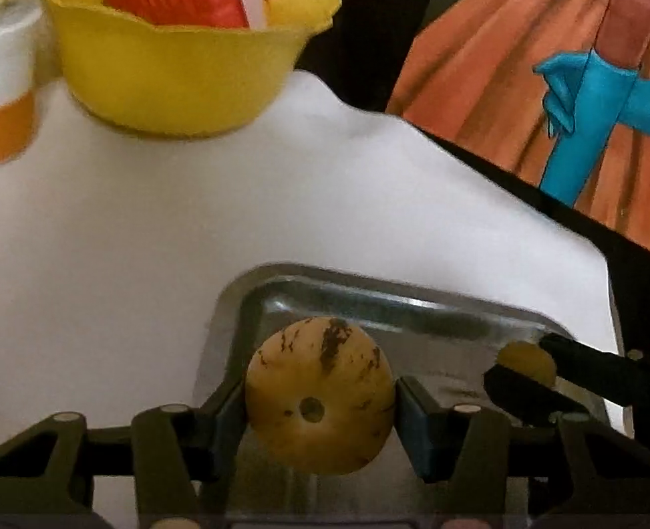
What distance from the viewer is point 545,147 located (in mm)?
625

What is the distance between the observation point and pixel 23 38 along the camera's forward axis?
0.700ft

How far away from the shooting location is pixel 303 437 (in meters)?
0.130

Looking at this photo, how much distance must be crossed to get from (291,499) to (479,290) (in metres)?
0.190

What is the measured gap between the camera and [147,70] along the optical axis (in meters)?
0.256

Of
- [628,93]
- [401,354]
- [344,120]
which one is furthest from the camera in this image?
[628,93]

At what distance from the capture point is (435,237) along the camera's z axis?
1.102ft

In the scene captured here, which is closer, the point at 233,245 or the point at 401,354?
the point at 401,354

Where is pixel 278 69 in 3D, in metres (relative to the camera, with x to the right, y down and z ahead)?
(-0.029, -0.126, 0.301)

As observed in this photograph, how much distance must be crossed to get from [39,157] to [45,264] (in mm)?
94

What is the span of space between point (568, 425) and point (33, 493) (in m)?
0.099

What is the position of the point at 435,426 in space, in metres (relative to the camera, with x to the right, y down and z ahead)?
(0.026, 0.037, 0.108)

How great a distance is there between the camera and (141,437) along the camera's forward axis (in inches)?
3.40

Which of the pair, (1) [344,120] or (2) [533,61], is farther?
(2) [533,61]

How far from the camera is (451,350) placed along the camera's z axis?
0.832 ft

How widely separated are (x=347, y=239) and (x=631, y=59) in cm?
50.0

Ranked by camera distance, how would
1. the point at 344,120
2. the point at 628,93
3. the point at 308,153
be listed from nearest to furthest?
the point at 308,153
the point at 344,120
the point at 628,93

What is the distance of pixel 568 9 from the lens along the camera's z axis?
50.3 cm

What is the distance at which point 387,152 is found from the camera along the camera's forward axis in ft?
1.304

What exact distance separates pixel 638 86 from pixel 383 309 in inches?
21.06

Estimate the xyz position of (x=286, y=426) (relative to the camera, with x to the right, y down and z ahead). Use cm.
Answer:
(-1.1, 4.5, 13.2)

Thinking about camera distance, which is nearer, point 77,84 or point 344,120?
point 77,84

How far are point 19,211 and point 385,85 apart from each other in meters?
0.531
